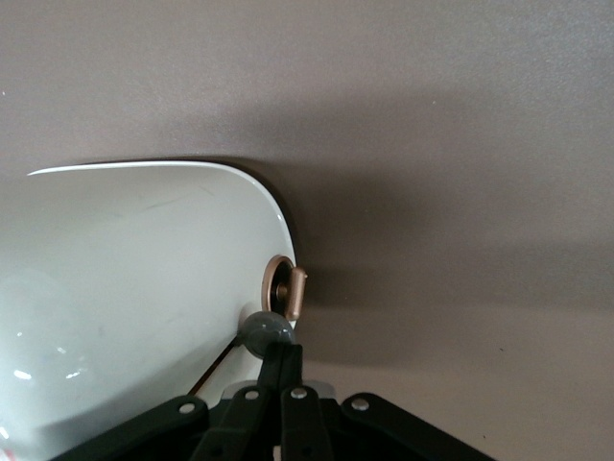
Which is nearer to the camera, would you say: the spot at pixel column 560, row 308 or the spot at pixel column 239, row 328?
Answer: The spot at pixel column 239, row 328, I think.
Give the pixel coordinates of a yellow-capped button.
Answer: I don't see a yellow-capped button.
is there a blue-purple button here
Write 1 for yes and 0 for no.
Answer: 0
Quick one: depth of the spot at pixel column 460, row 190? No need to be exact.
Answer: Approximately 20 centimetres.
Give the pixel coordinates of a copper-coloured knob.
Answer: column 289, row 291
